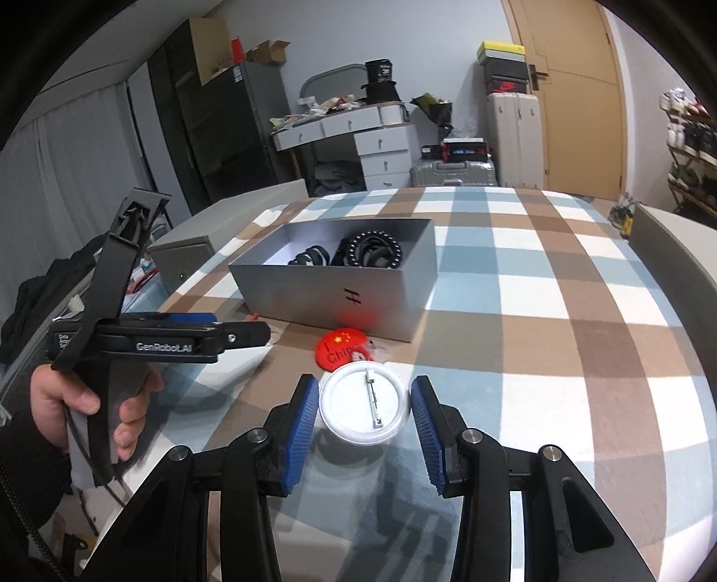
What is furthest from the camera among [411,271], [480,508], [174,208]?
[174,208]

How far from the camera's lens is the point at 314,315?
0.239 meters

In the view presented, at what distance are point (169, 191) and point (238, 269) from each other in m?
3.144

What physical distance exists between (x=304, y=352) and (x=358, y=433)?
0.126 m

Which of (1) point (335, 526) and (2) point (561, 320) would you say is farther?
(2) point (561, 320)

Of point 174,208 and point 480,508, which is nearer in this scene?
point 480,508

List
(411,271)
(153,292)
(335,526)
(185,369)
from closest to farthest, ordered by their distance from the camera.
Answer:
(335,526) → (411,271) → (185,369) → (153,292)

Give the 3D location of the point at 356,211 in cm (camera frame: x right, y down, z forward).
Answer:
(-1.9, -19.1, 50.3)

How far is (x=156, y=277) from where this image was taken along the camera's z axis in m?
0.800

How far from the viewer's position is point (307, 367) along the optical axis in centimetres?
21.2

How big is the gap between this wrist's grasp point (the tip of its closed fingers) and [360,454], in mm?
51

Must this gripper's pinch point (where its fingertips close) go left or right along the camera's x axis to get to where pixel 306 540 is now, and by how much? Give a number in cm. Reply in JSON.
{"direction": "left", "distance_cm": 3.3}

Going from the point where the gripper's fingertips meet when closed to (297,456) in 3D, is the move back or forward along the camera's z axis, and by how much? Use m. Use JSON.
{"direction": "back", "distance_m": 0.054}

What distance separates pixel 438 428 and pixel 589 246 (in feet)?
1.163

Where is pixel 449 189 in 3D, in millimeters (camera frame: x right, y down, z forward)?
(174, -254, 519)

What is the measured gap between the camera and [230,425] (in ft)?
0.579

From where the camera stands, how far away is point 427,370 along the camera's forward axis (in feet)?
0.613

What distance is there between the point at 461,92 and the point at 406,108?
1.543 feet

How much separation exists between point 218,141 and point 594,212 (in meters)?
2.483

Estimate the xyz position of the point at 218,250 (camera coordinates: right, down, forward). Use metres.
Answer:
(-0.303, -0.124, 0.501)

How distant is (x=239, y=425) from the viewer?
17.6 cm

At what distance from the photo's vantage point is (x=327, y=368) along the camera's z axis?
0.666ft

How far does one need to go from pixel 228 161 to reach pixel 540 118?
2286mm

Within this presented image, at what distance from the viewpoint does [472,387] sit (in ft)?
0.549

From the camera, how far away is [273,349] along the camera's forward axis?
0.774ft

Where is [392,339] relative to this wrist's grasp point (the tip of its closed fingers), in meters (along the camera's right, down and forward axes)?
(0.020, -0.015, 0.086)

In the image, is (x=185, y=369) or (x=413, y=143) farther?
(x=413, y=143)
